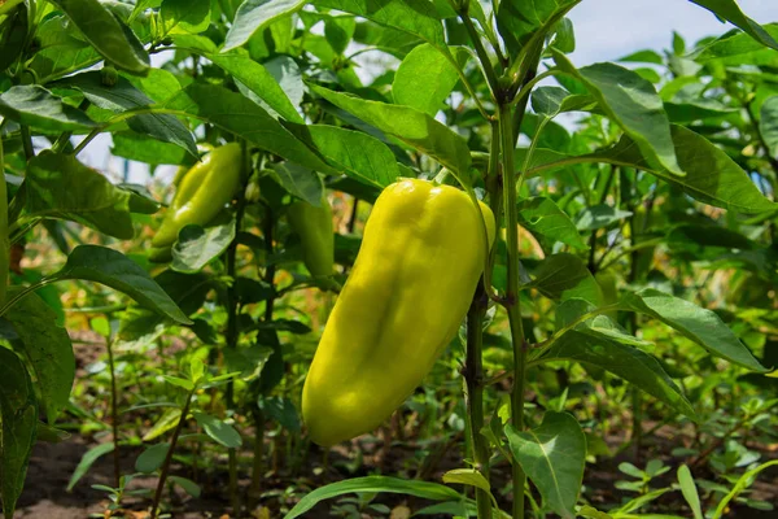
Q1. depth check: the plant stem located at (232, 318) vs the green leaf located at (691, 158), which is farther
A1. The plant stem.

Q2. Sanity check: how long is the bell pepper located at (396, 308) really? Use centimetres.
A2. Approx. 13.4 centimetres.

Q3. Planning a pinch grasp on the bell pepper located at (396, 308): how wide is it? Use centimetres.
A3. Approx. 5.6 centimetres.

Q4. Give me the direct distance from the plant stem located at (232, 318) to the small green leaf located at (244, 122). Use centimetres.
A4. Approx. 29.3 centimetres.

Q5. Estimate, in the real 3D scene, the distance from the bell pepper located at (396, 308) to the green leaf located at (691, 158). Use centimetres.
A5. Approx. 15.3 centimetres.

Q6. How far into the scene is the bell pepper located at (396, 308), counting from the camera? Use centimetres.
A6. Approx. 61.3 centimetres.

